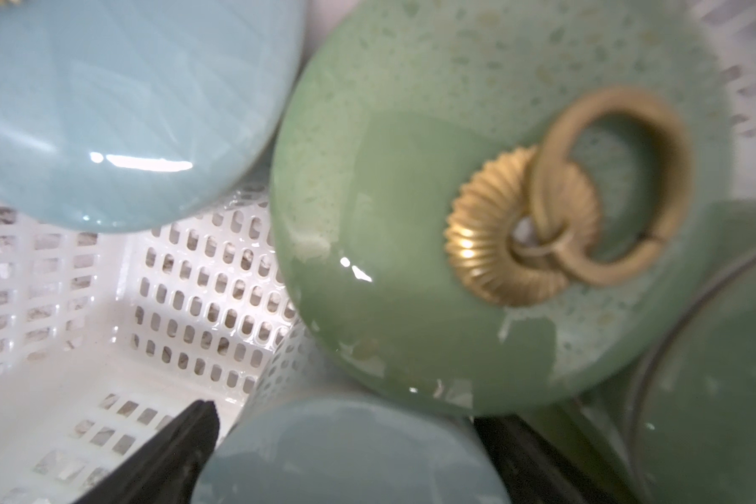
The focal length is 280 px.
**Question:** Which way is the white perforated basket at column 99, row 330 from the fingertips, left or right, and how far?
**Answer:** 12.8 cm left

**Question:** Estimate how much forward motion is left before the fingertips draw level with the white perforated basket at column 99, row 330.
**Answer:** 4.9 cm

